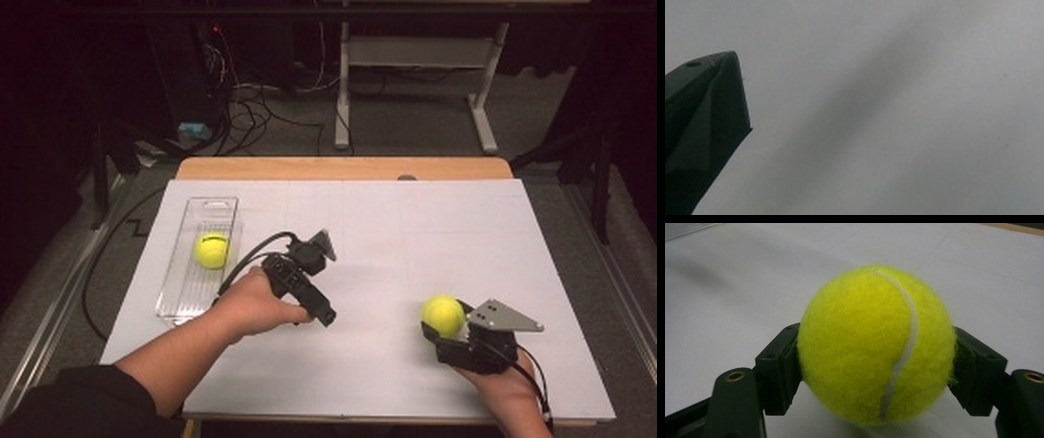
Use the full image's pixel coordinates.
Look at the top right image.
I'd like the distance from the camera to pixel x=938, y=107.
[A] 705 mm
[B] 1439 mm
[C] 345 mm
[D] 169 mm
[D] 169 mm
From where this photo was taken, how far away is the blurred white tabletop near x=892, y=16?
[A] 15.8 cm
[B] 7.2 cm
[A] 15.8 cm
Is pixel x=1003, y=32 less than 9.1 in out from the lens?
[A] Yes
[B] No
[A] Yes
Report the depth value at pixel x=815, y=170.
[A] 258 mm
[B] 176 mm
[B] 176 mm
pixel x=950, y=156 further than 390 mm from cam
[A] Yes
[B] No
[B] No
